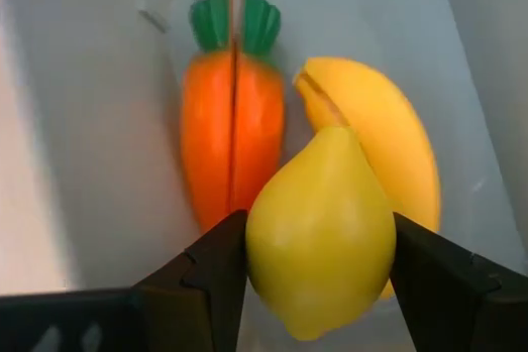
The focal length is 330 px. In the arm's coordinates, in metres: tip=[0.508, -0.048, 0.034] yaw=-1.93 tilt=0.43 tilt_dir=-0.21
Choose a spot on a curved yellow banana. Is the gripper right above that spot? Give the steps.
Curved yellow banana: pixel (350, 95)
Going straight down, the gripper lands at: (324, 231)
Error right in the image ≈ 0.009 m
Error up in the image ≈ 0.045 m
Image right, in the arm's axes = (cos(yaw), sin(yaw)) = (cos(-1.93), sin(-1.93)) = (-0.352, -0.936)
Image up, in the arm's axes = (-sin(yaw), cos(yaw)) = (0.936, -0.352)
Move = error right × image right + error up × image up = 0.009 × (-0.352, -0.936) + 0.045 × (0.936, -0.352) = (0.039, -0.024) m
New position = tip + move = (0.508, -0.048) + (0.039, -0.024) = (0.547, -0.072) m
Distance to move = √(0.039² + (-0.024)²) = 0.046 m
Lined up (within 0.02 m)? 0.046 ≥ 0.02, so no
